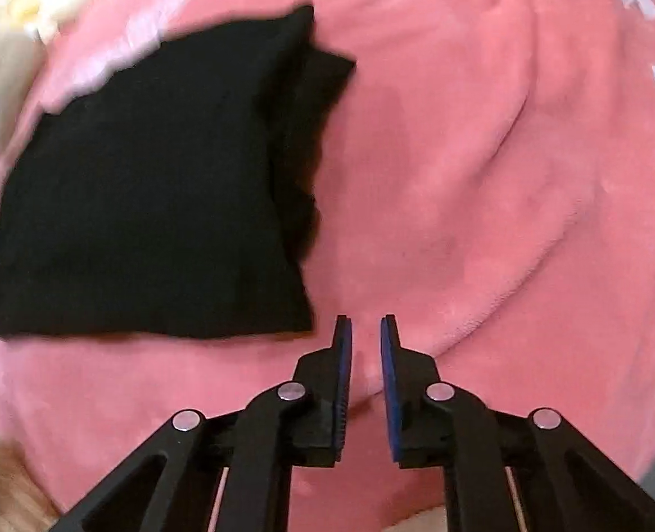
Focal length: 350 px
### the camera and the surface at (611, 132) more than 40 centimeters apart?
no

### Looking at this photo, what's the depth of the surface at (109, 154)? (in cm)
21.3

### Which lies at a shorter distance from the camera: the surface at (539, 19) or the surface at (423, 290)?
surface at (423, 290)

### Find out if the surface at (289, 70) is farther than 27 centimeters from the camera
no

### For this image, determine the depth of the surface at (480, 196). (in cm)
16.9

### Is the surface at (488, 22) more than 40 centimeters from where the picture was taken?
no

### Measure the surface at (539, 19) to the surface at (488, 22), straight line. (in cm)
5.5

